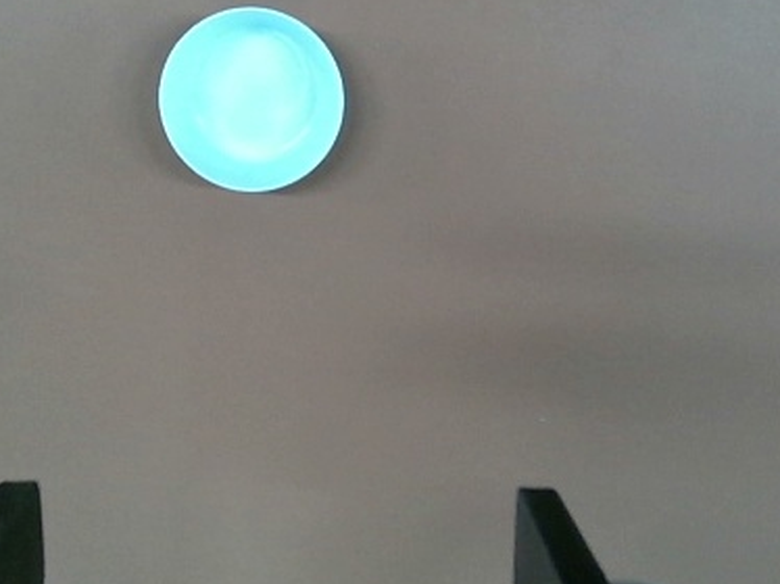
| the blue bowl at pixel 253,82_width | 12.4 cm |
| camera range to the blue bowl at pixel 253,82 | 56.2 cm |
